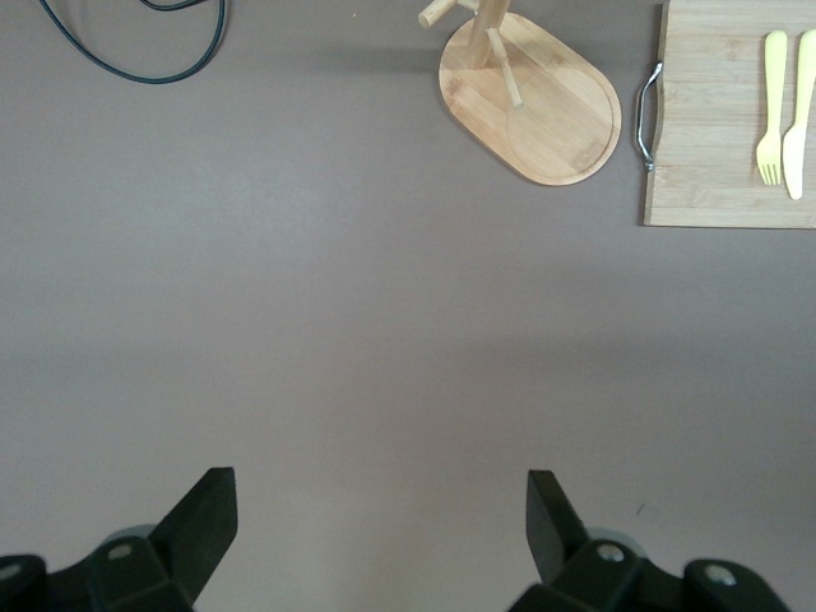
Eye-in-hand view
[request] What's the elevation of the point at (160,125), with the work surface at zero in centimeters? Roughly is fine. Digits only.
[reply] 0
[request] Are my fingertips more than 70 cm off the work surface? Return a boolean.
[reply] False.
